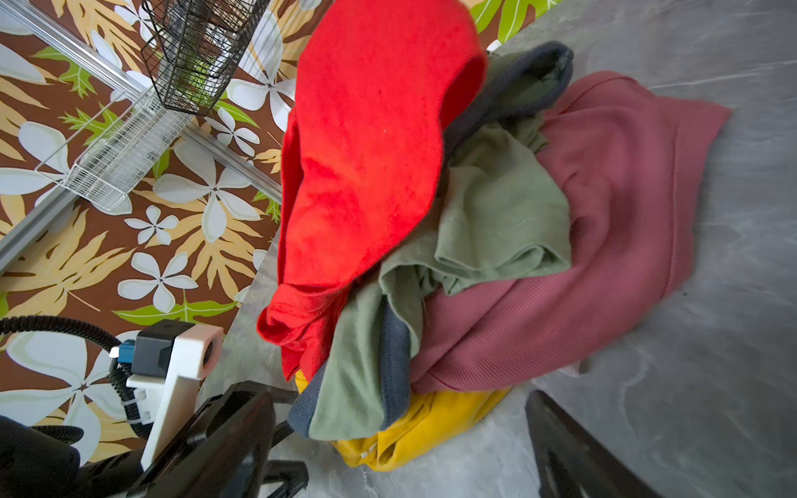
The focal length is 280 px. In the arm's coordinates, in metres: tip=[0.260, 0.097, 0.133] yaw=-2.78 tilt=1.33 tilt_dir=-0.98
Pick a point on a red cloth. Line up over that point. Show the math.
Red cloth: pixel (394, 61)
Going straight down, the gripper lands at: (542, 460)
Offset right in the image: about 0.048 m (measured parallel to the ground, though from here the point appears left of the landing spot)
Offset up in the image: about 0.106 m
Image right, in the arm's axes = (cos(yaw), sin(yaw)) = (cos(-2.78), sin(-2.78)) = (-0.935, -0.354)
Image up, in the arm's axes = (-sin(yaw), cos(yaw)) = (0.354, -0.935)
Move = offset right * image right + offset up * image up = 0.048 * (-0.935, -0.354) + 0.106 * (0.354, -0.935) = (-0.007, -0.116) m
Target = tip + move = (0.260, 0.097) + (-0.007, -0.116) = (0.253, -0.019) m
Distance to move = sqrt((-0.007)^2 + (-0.116)^2) = 0.116 m
Lined up before the move (within 0.02 m)? 0.116 >= 0.02, so no
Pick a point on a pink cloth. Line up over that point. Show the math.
Pink cloth: pixel (624, 156)
Going straight down, the gripper lands at: (542, 460)
Offset right in the image: about 0.112 m
Offset up in the image: about 0.113 m
Image right, in the arm's axes = (cos(yaw), sin(yaw)) = (cos(-2.78), sin(-2.78)) = (-0.935, -0.354)
Image up, in the arm's axes = (-sin(yaw), cos(yaw)) = (0.354, -0.935)
Move = offset right * image right + offset up * image up = 0.112 * (-0.935, -0.354) + 0.113 * (0.354, -0.935) = (-0.065, -0.145) m
Target = tip + move = (0.260, 0.097) + (-0.065, -0.145) = (0.195, -0.048) m
Distance to move = sqrt((-0.065)^2 + (-0.145)^2) = 0.159 m
Lined up before the move (within 0.02 m)? 0.159 >= 0.02, so no
